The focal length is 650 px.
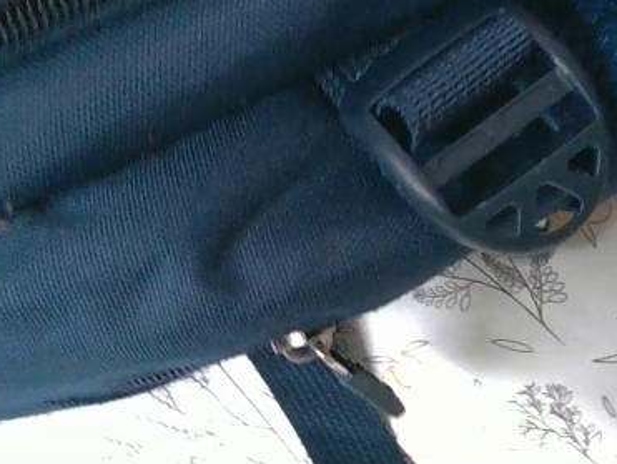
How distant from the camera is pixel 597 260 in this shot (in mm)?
176

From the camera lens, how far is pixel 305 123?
4.25 inches

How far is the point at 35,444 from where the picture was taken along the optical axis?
221 mm

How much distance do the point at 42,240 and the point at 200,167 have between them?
2.8cm

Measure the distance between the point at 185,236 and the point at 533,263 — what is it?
0.372 feet

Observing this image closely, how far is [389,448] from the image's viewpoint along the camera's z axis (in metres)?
0.180

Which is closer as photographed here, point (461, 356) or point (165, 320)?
point (165, 320)

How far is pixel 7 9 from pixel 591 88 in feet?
0.279

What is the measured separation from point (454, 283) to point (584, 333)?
3.7cm

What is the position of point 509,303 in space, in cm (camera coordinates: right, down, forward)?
(5.6, 2.0, 18.1)

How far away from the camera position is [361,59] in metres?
0.107

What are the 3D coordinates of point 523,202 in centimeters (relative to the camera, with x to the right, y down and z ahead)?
(3.3, -0.5, 10.0)

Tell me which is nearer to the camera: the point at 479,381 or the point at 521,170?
the point at 521,170

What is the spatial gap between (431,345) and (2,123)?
130 millimetres

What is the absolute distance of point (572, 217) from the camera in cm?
10.5

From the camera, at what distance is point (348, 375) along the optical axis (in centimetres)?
17.2

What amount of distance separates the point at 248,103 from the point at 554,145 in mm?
48

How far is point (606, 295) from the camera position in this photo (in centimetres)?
17.3

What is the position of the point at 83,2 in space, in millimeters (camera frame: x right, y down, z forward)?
(-31, -32, 92)

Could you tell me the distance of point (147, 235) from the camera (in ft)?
0.342

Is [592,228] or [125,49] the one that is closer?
[125,49]
